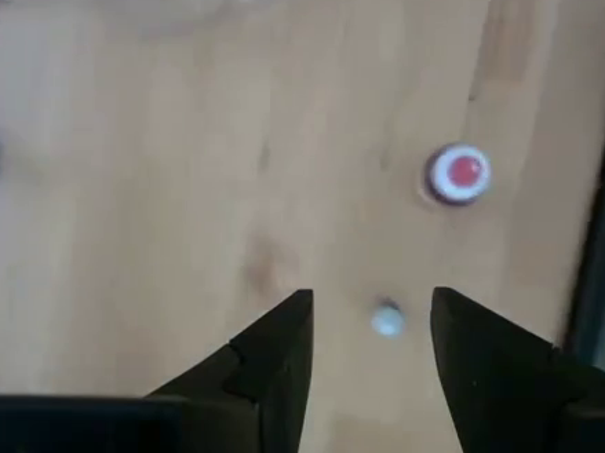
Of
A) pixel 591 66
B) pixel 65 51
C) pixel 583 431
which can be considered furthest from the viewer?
pixel 65 51

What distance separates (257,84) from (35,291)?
239mm

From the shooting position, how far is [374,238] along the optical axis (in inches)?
12.88

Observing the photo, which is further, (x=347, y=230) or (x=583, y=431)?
(x=347, y=230)

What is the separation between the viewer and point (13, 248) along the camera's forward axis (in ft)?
1.181

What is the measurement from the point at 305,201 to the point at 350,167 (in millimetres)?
42

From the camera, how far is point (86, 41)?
34.9cm

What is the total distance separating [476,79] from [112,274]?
309 millimetres

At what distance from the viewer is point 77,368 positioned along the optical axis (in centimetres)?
35.5

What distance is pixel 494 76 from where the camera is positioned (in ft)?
1.034

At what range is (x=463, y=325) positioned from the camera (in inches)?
3.31

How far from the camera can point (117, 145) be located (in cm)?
34.9

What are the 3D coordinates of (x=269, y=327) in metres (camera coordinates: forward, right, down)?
(0.087, -0.006, 0.020)

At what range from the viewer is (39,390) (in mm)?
359

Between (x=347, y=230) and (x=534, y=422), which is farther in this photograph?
(x=347, y=230)

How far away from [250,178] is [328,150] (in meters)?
0.062

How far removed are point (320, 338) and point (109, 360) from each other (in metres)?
0.167

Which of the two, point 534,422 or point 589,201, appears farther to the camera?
point 589,201

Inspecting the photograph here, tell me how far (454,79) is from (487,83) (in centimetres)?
2.4

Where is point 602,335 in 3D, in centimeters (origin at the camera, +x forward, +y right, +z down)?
(30.3, 21.1, 7.7)

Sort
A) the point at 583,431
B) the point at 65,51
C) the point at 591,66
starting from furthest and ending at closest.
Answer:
1. the point at 65,51
2. the point at 591,66
3. the point at 583,431

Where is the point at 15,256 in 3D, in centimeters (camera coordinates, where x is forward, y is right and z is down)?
(36.0, -22.8, 2.4)

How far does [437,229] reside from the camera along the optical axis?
1.056 feet
